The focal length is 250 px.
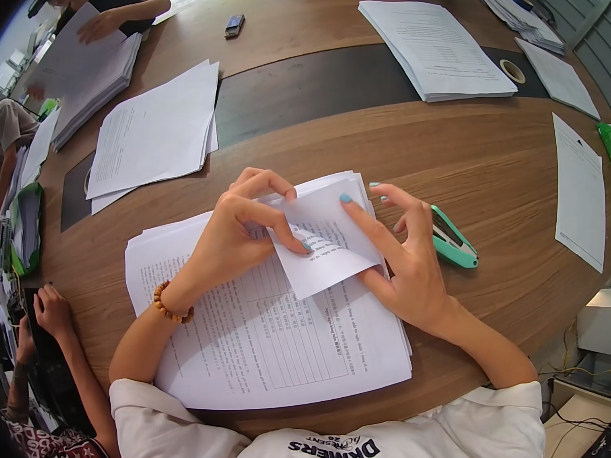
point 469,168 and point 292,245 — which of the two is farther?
point 469,168

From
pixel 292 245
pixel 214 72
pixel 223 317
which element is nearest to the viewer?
pixel 292 245

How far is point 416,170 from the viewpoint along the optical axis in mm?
292

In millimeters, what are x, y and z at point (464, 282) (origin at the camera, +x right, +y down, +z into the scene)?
(196, 67, 259)

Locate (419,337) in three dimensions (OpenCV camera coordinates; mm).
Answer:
(135, 132, 257)

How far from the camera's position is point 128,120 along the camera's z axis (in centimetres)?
36.5

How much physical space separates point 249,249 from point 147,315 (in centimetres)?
12.7

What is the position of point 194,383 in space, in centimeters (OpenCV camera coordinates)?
(-13.1, 17.3, 22.1)

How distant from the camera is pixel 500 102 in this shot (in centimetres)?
29.2

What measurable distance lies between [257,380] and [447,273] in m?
0.252

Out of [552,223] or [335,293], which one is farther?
[552,223]

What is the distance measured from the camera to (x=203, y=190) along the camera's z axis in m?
0.320

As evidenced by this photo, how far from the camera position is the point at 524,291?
24.1 cm

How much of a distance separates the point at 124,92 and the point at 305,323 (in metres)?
0.602

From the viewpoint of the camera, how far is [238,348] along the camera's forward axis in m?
0.225

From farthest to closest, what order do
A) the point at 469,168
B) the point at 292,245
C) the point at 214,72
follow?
the point at 214,72 → the point at 469,168 → the point at 292,245

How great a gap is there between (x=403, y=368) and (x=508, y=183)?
0.298 meters

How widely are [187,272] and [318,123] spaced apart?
0.815 feet

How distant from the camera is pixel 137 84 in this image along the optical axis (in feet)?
1.271

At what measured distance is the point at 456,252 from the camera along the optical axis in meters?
0.251

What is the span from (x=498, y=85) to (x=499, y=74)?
43 millimetres

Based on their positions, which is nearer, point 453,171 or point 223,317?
point 223,317

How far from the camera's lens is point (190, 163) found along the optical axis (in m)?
0.318
